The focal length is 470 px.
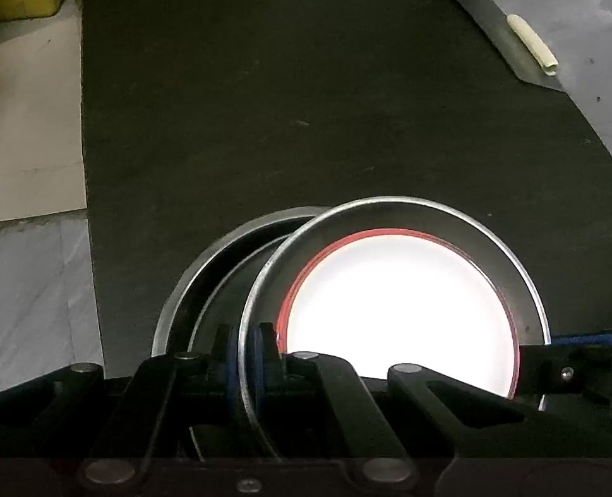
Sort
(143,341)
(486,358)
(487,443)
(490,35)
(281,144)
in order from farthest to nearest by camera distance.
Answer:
(490,35), (281,144), (143,341), (486,358), (487,443)

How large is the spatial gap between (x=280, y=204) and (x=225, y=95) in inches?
3.73

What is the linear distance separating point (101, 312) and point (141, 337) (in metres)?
0.024

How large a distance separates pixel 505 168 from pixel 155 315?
281 millimetres

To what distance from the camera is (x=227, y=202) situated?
0.265 meters

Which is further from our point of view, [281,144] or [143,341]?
[281,144]

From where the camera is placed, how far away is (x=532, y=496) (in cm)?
5.2

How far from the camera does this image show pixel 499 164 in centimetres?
35.1

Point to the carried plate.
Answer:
[506,259]

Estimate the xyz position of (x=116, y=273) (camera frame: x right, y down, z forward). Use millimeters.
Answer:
(-95, 13, 226)

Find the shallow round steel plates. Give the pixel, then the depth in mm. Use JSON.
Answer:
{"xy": [209, 278], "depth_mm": 209}

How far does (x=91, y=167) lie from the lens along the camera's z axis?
0.828ft

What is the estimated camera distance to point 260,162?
11.27 inches

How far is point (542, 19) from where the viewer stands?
18.19 inches

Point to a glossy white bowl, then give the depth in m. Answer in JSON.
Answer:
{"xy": [395, 310], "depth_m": 0.176}

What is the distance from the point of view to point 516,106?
1.325 ft

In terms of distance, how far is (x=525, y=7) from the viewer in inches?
18.82

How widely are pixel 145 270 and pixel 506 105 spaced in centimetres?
34.8

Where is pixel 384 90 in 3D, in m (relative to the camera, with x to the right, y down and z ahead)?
(0.064, -0.123, 0.356)

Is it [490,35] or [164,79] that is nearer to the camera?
[164,79]

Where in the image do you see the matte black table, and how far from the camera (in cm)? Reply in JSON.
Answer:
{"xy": [307, 89], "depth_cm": 33.2}
